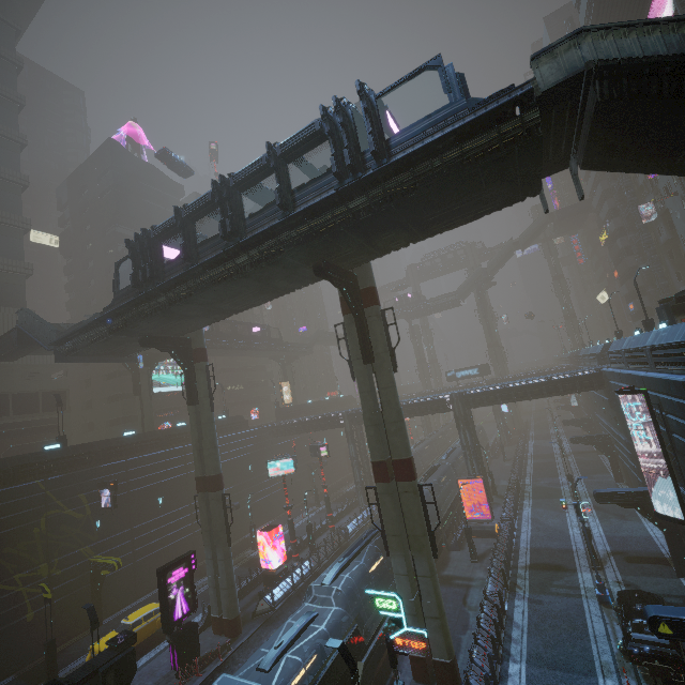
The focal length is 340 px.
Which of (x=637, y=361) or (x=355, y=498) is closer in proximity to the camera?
(x=637, y=361)

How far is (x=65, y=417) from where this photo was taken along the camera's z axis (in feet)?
135

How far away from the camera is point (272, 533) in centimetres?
3978

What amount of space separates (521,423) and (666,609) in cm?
7294

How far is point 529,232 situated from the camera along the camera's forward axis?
64062 millimetres

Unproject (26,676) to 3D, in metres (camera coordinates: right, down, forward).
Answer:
(-20.52, 21.70, 22.22)

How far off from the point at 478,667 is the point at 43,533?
3054 cm

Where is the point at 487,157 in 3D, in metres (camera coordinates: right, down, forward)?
(4.58, -5.82, 10.80)

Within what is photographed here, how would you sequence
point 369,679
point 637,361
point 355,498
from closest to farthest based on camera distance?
point 369,679 → point 637,361 → point 355,498

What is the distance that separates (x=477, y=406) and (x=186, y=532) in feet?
106

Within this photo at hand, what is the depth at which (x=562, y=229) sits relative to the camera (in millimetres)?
68312

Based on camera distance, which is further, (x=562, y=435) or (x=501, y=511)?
(x=562, y=435)

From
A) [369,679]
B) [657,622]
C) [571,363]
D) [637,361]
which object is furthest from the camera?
[571,363]

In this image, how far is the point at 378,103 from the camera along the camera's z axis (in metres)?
13.5

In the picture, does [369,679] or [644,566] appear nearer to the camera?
[369,679]

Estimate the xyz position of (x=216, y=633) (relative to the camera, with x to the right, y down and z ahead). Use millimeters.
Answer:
(-8302, 19183, 22609)

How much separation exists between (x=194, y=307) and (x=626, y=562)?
103ft

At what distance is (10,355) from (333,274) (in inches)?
1239

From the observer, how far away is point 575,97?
33.8 ft

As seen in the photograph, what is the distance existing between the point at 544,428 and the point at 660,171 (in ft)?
229

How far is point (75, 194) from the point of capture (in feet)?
179

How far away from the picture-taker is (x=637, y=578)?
20.4 m

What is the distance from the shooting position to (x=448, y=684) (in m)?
15.4
